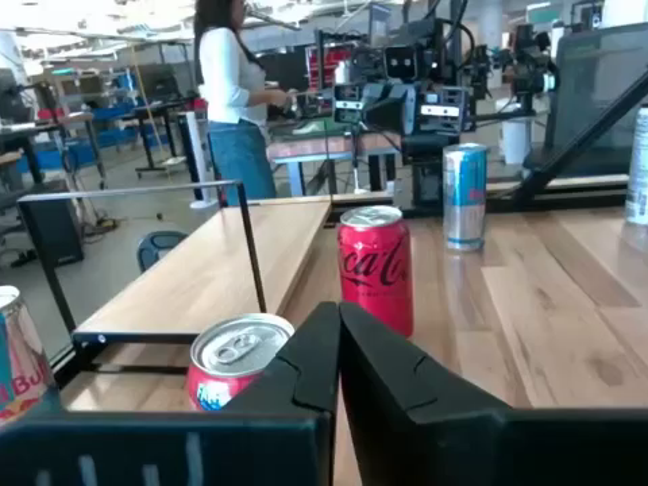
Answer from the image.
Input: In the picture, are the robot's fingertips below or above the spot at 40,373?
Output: The robot's fingertips appear above the spot at 40,373 in the picture.
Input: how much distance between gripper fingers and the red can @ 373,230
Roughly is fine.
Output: Estimated at 10 inches.
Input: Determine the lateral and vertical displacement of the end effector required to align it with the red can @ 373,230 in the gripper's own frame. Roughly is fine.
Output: You'd move 2 inches to the right and 2 inches down.
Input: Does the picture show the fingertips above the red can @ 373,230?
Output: No.
